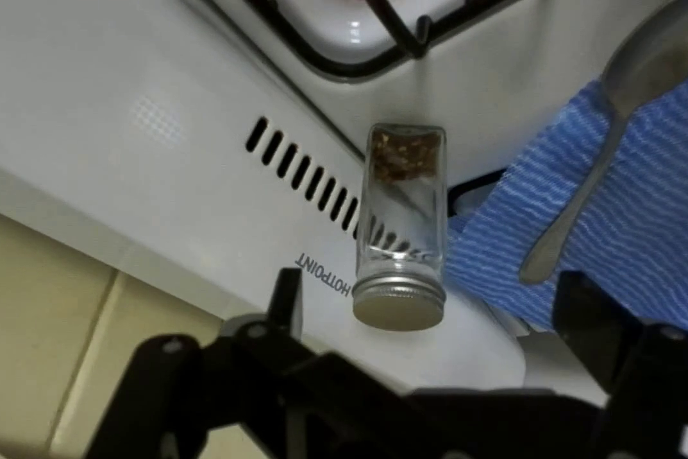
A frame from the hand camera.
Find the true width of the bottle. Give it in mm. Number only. 41
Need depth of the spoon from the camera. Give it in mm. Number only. 192
